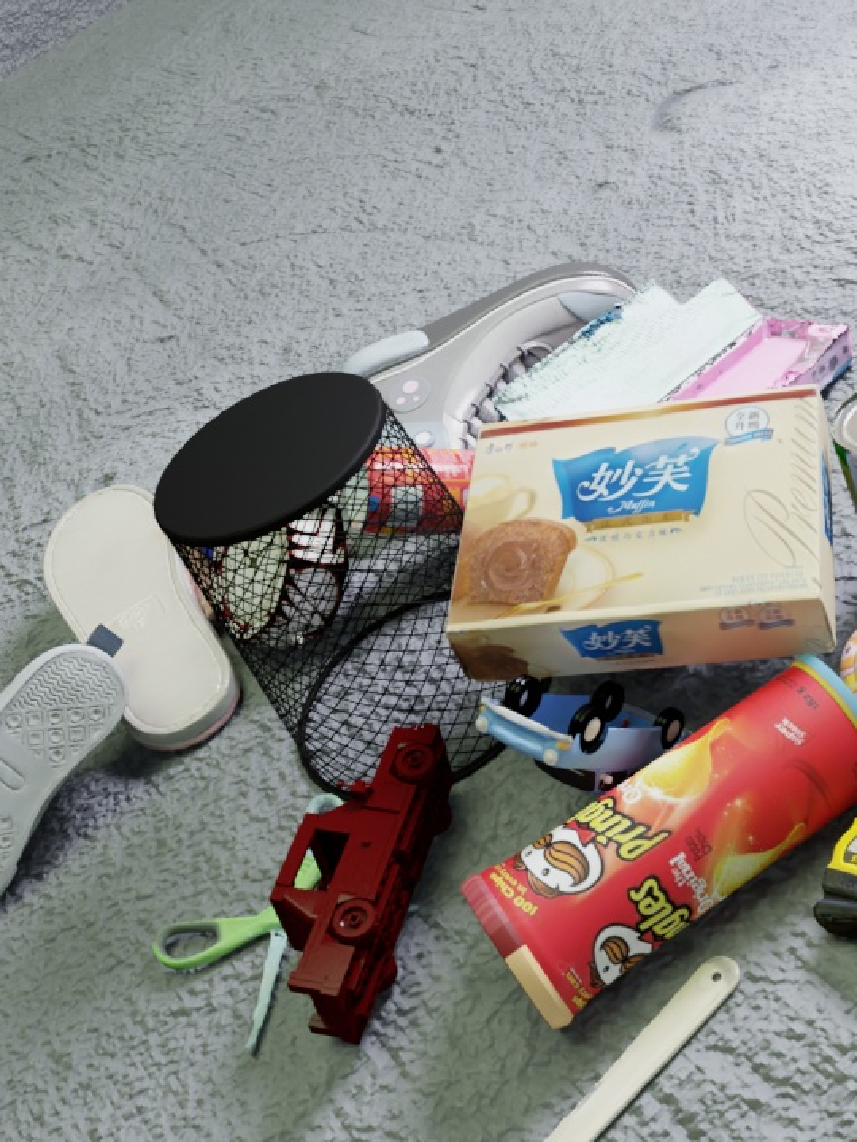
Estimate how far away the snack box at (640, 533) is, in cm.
81.9
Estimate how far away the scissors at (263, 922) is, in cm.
84.6
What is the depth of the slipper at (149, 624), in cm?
107.8
